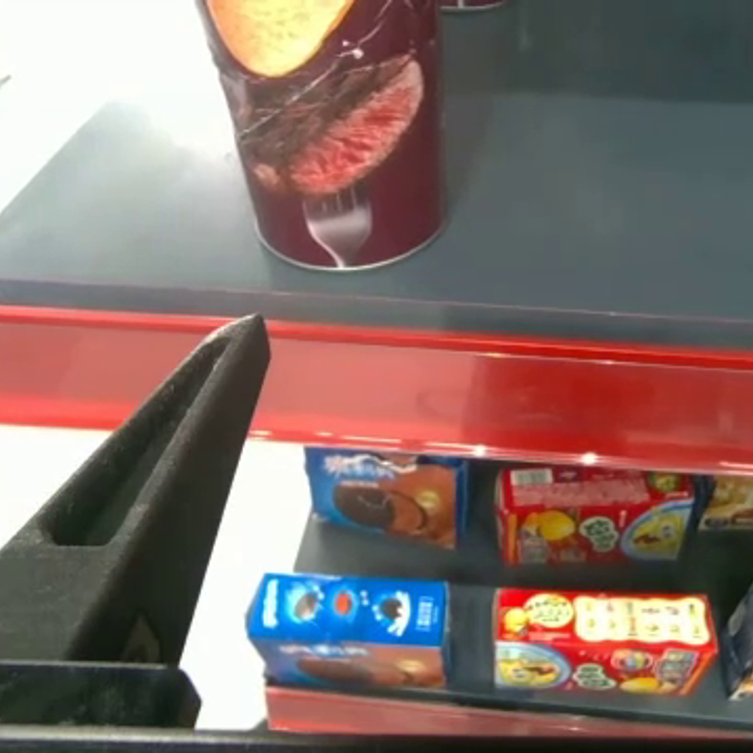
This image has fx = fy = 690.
Question: Suppose a fan blew on the red box at pixel <582, 639> from the side that faces the centre of the picture. Which way would it get pushed, right or left?
Answer: right

Question: With pixel x increasing to the right, is the red box at pixel <582, 639>'s x-coordinate minus the image centre's x negative or positive?
Answer: positive

